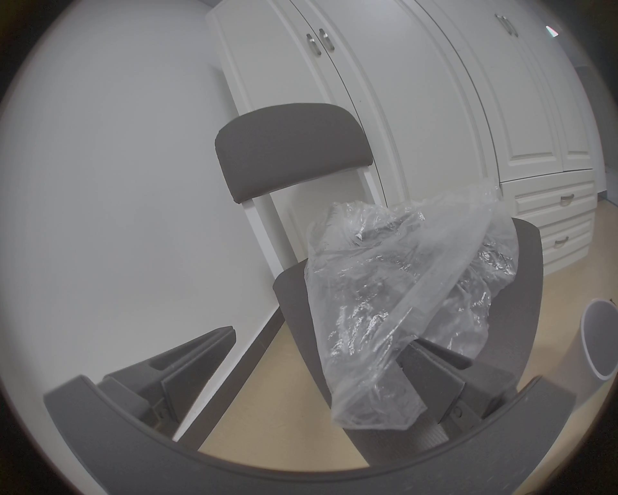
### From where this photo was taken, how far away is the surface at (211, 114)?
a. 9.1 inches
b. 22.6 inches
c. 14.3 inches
b

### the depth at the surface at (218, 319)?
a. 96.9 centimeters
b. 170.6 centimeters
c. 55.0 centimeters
c

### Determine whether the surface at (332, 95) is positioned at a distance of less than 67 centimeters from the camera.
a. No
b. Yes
b

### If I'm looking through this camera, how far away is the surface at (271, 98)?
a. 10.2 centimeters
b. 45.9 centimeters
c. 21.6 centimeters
b

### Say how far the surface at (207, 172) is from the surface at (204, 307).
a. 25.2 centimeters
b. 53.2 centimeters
b

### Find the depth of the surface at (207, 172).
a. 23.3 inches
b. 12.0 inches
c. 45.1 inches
a

